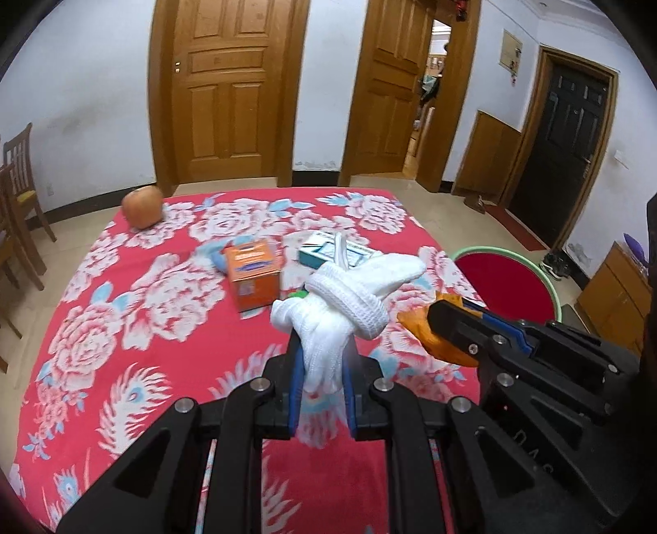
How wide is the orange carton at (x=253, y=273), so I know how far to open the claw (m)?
0.046
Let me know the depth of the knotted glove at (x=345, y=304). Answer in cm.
10.3
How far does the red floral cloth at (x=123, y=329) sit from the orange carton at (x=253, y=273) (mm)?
151
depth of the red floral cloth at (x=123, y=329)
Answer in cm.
18.6
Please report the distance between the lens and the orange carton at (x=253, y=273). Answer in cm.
20.7
